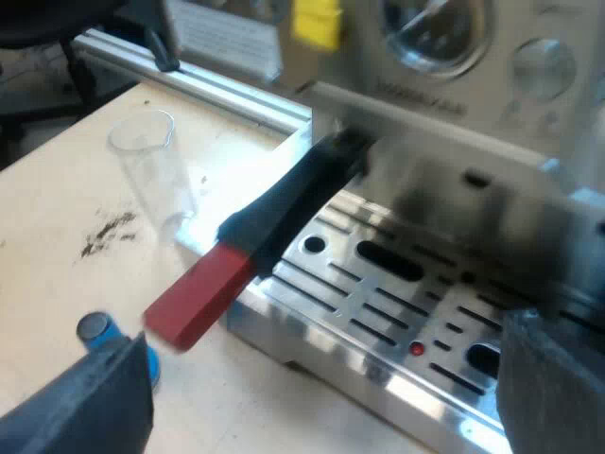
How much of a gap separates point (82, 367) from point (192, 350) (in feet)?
1.237

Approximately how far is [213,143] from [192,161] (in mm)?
34

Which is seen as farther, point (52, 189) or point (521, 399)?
point (52, 189)

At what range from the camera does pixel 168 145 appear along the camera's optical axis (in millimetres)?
453

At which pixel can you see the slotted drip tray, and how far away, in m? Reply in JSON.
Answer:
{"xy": [397, 304], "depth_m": 0.395}

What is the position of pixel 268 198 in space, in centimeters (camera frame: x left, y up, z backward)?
(2.0, 1.9, -27.4)

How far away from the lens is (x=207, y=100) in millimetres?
665

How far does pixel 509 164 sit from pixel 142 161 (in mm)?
310

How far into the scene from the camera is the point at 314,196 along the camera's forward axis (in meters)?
0.282

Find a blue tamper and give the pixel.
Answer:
(109, 336)

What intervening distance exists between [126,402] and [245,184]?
1.359 ft

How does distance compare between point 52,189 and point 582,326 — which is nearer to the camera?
point 582,326

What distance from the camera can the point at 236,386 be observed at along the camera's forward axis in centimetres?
42.7

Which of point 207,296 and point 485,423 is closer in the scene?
point 207,296

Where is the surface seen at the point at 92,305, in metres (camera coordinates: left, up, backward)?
(0.185, -0.058, -0.491)

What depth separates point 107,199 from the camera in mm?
583

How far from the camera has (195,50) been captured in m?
0.295

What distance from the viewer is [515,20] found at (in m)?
0.182

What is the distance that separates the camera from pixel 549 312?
0.378 metres

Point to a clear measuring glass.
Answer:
(146, 161)
